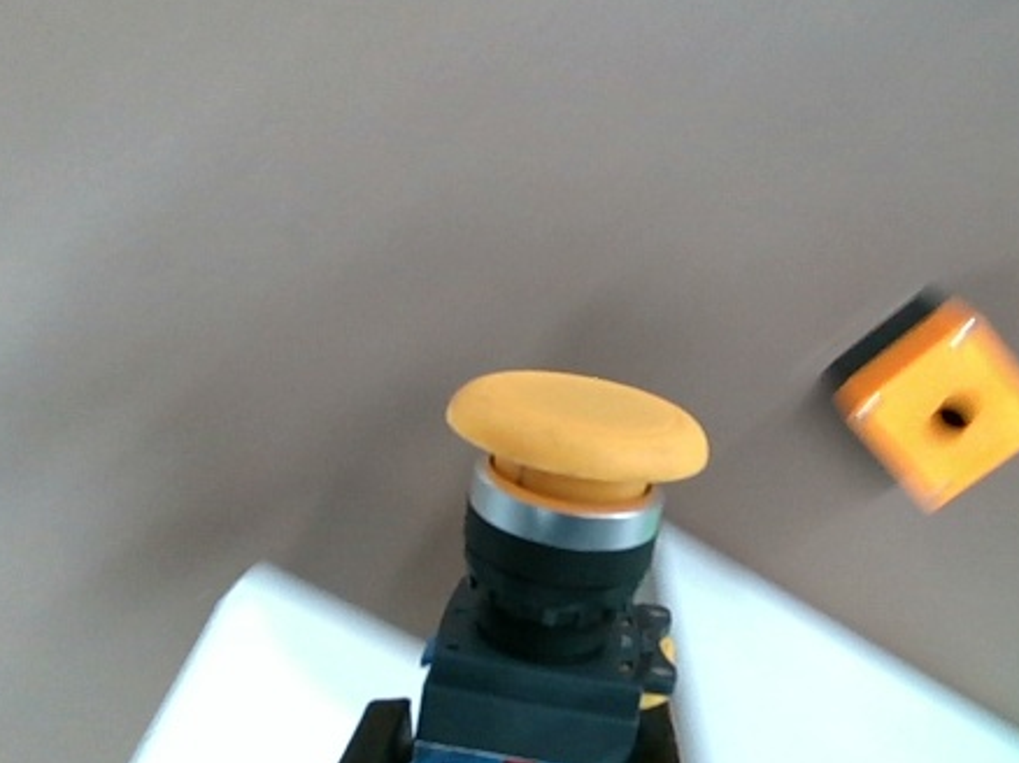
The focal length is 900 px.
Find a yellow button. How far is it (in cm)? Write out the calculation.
Location: (945, 403)
Edge pixels: (892, 340), (993, 468)
Span in pixels = sqrt((993 - 892)**2 + (468 - 340)**2) = 163 px
Physical span ~ 8.6 cm
Distance from the camera = focal length * physical span / span in pixels = 900 * 8.6 / 163 = 47.5 cm
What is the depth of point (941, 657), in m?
0.603
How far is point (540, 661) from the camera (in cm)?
13.3
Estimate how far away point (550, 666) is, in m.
0.132
